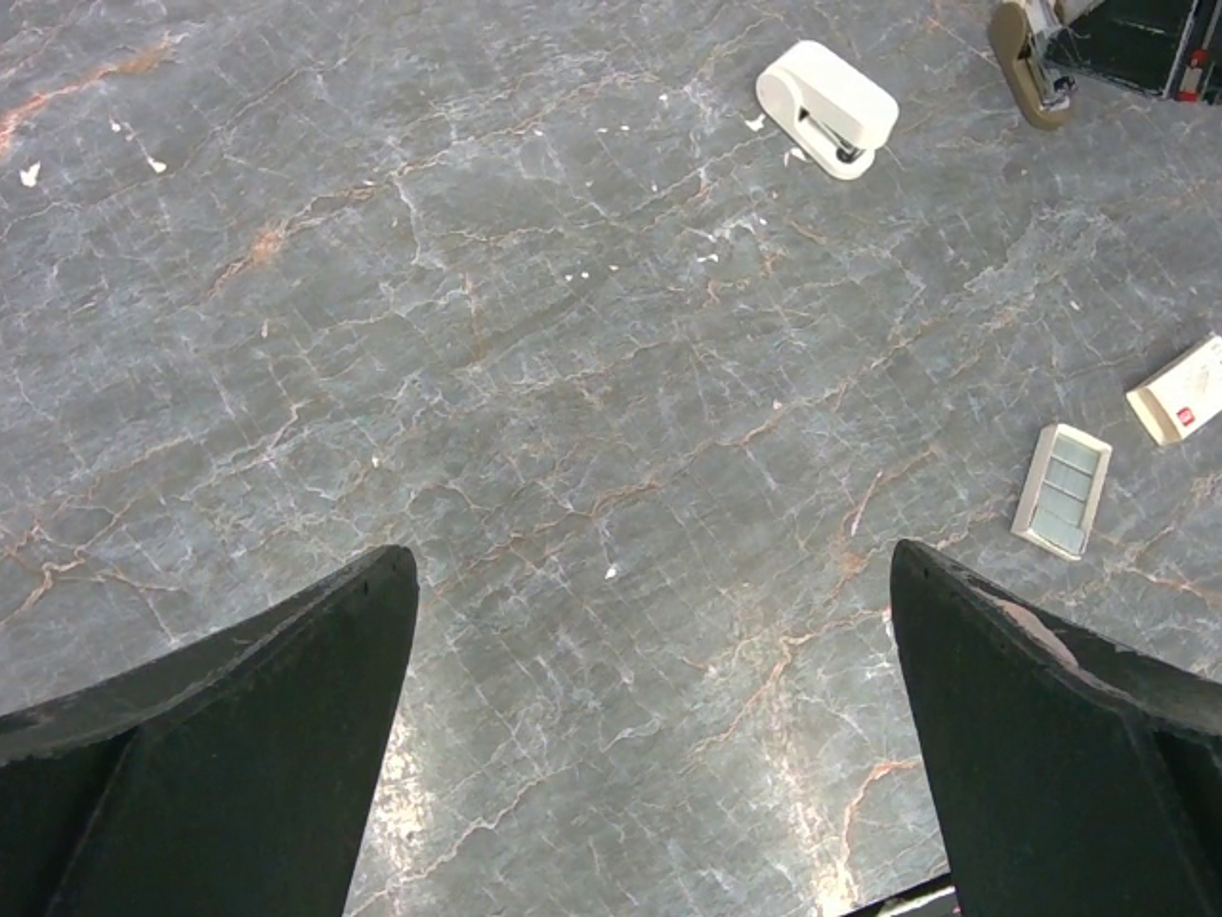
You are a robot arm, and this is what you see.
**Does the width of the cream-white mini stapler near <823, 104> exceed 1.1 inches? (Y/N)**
Y

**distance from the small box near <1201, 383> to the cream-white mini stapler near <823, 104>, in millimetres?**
Around 226 millimetres

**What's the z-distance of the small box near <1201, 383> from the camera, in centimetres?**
Around 39.6 centimetres

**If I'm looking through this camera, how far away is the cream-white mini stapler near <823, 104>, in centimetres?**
Around 37.4 centimetres

